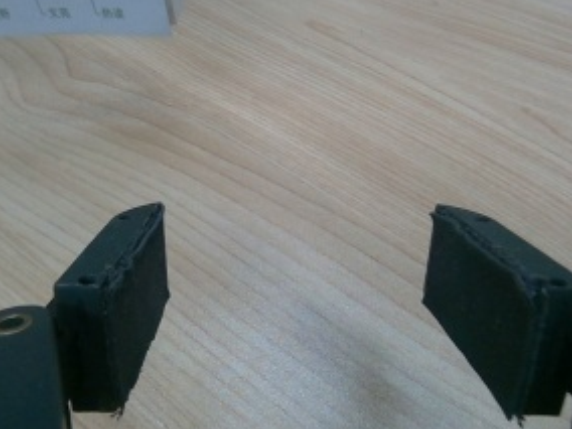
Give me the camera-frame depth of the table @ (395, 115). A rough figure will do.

The depth is 8 inches.

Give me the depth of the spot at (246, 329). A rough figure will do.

The depth is 6 inches.

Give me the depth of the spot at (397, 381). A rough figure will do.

The depth is 5 inches.

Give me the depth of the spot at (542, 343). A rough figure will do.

The depth is 3 inches.

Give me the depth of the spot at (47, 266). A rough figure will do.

The depth is 6 inches.

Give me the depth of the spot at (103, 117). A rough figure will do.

The depth is 8 inches.

